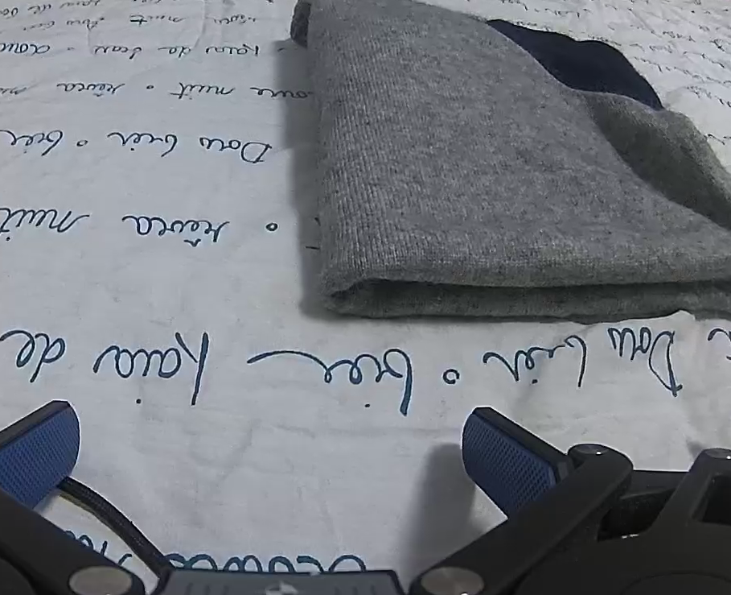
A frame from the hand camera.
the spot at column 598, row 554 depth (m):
0.067
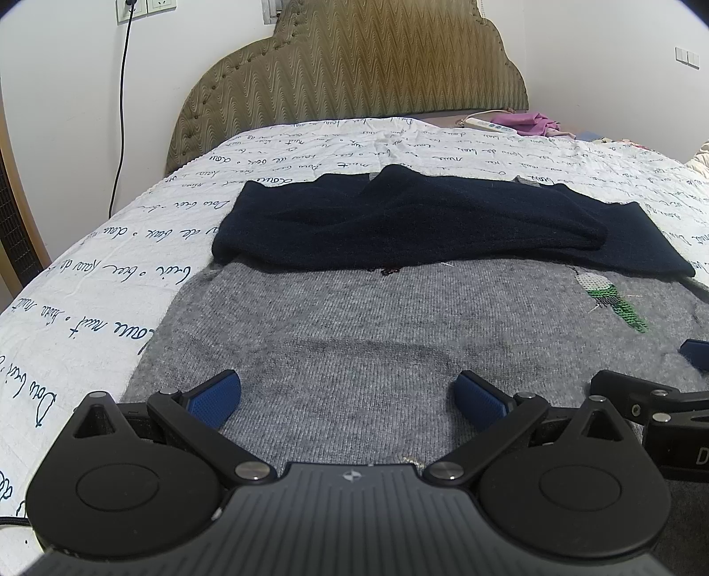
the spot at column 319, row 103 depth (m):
0.943
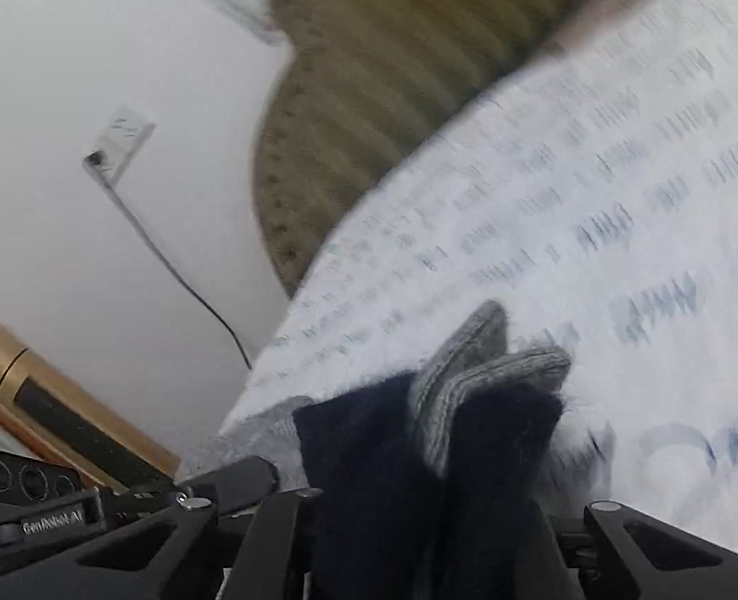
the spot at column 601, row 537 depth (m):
0.074
